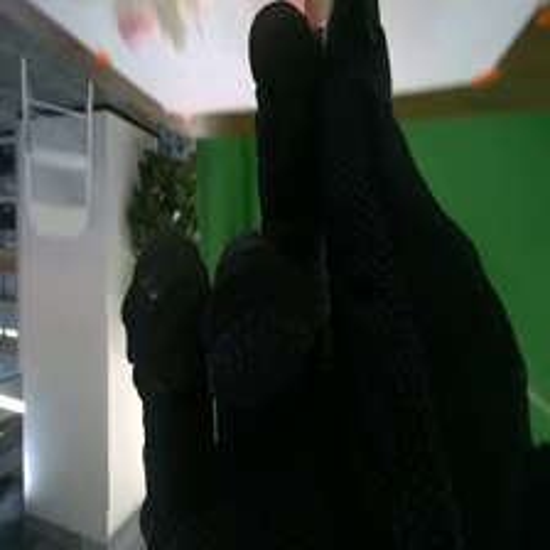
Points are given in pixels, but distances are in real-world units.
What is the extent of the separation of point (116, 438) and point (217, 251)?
2144 mm

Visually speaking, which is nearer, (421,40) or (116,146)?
(421,40)

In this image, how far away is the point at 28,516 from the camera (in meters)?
2.71

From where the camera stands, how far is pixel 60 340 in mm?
2617

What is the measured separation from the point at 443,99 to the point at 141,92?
11.18 inches

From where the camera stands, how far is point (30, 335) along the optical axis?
266.2 centimetres

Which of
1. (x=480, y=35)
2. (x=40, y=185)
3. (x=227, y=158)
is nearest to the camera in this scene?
(x=480, y=35)

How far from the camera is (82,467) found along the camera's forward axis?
261.0 cm

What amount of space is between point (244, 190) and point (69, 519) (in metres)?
2.76

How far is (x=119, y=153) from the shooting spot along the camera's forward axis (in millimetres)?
2575

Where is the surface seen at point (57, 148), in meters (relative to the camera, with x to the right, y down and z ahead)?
(-1.830, -0.584, 2.287)

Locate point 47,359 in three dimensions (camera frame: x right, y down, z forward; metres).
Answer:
(-2.209, 0.468, 2.641)

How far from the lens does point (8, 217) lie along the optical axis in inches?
124.96

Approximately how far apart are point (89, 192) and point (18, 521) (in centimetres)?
201.5

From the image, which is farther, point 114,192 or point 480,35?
point 114,192

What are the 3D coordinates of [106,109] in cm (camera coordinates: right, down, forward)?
(-155.0, -83.6, 249.5)

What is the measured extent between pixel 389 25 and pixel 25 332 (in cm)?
356.4

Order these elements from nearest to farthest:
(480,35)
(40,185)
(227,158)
(480,35) → (227,158) → (40,185)

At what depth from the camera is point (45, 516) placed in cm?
267.0

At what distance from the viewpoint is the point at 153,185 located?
9.360ft

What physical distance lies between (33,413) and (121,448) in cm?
84.8

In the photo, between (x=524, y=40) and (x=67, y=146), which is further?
(x=67, y=146)

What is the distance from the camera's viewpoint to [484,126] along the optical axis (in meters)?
0.30
